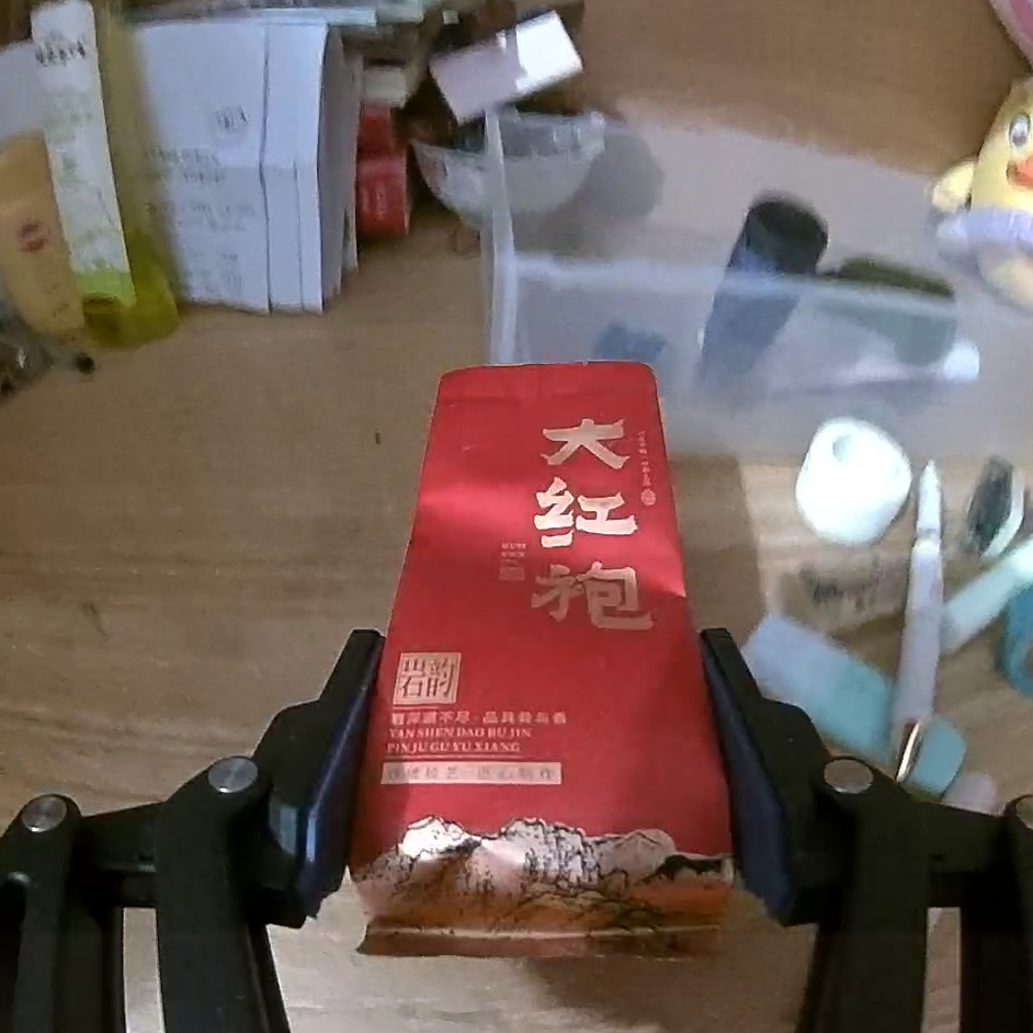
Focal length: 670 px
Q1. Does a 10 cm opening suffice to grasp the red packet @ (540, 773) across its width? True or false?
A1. true

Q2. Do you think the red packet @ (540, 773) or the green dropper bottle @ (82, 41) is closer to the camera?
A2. the red packet

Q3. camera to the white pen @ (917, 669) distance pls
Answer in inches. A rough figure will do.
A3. 6 in

